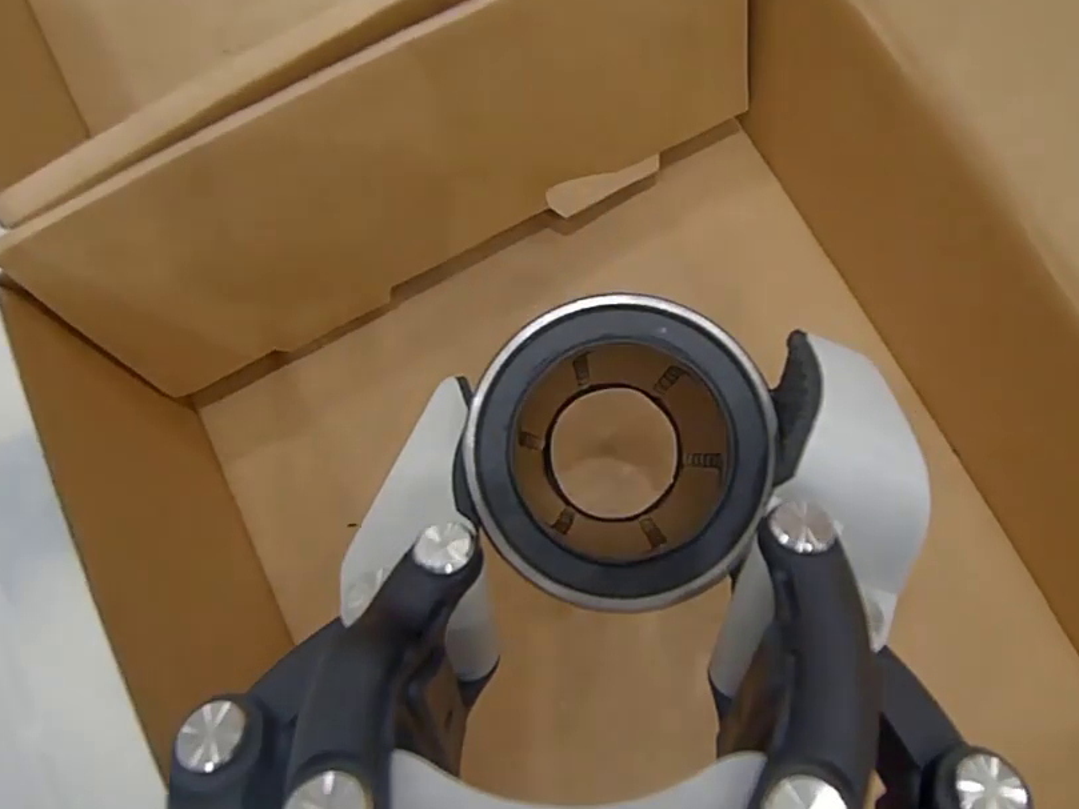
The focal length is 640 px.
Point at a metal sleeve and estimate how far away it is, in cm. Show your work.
Position in the image: (698, 535)
Endpoints: (560, 599), (678, 306)
Size in the image = √((678 - 560)² + (599 - 306)²) = 316 px
Physical size ≈ 5.2 cm
Distance from the camera = focal length · physical size / size in the image = 640 · 5.2 / 316 = 10.5 cm
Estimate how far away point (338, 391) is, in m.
0.198
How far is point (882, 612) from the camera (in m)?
0.087
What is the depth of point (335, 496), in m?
0.193
